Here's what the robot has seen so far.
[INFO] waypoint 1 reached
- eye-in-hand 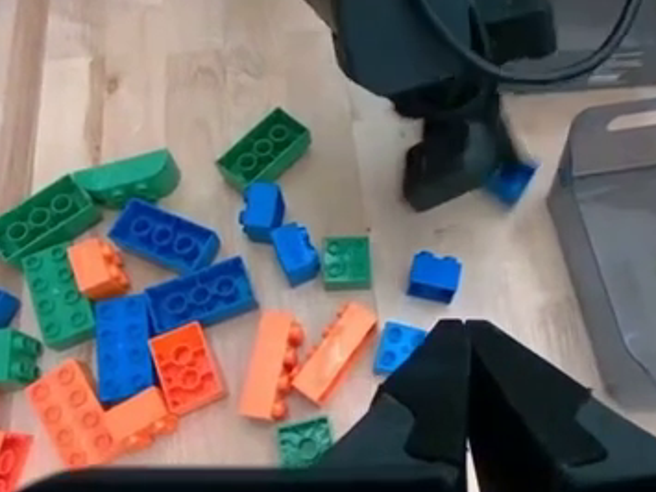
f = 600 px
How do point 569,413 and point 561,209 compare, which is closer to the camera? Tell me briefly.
The nearer one is point 569,413.
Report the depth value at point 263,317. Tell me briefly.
Maybe 38.0 centimeters.
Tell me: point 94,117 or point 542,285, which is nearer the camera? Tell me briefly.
Point 542,285 is nearer.
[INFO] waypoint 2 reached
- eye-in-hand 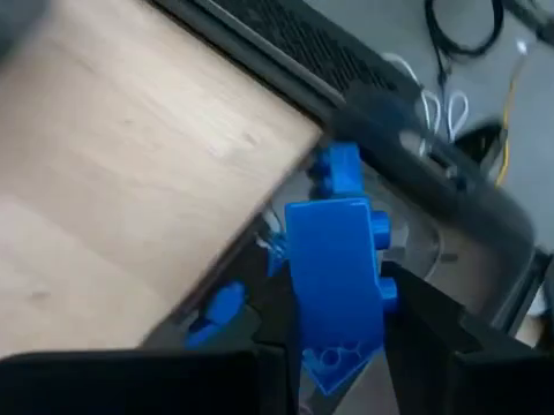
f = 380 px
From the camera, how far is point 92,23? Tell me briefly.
Maybe 26.7 centimeters.
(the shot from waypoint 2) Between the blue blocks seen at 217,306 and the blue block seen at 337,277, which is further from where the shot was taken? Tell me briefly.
The blue blocks.
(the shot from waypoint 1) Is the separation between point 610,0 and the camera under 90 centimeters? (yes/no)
yes
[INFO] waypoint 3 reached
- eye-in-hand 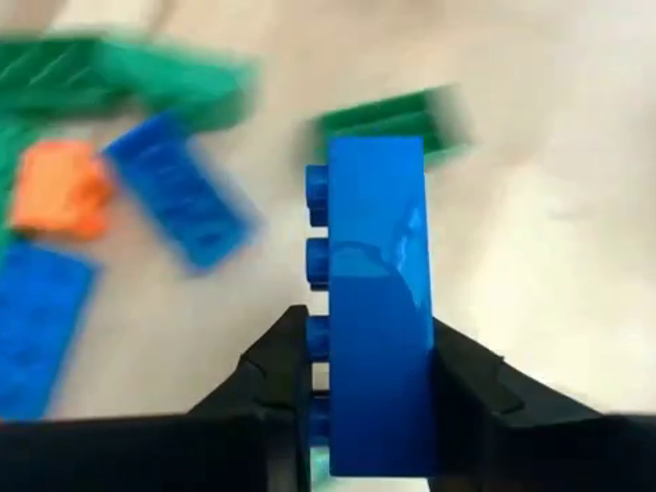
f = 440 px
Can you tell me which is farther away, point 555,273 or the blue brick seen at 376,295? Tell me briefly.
Point 555,273 is more distant.
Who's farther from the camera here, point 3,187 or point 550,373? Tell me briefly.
That's point 550,373.
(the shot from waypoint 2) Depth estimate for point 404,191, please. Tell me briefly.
Maybe 26.8 centimeters.
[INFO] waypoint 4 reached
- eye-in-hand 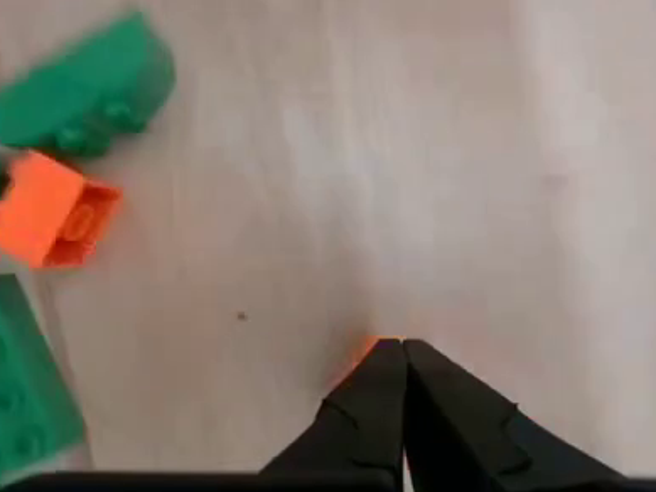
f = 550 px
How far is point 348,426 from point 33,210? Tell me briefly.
The distance is about 13.0 centimeters.
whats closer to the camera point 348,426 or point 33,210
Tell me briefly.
Point 348,426, I think.
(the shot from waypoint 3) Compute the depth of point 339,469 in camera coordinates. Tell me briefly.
About 7.5 centimeters from the camera.
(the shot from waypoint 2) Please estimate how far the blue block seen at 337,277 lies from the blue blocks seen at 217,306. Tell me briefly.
Approximately 14.5 centimeters.
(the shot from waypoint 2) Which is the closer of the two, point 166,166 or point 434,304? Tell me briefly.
Going with point 434,304.
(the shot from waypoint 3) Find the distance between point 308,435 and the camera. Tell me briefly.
8.2 centimeters or so.
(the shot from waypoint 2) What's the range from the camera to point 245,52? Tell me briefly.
The camera is 26.3 centimeters from point 245,52.
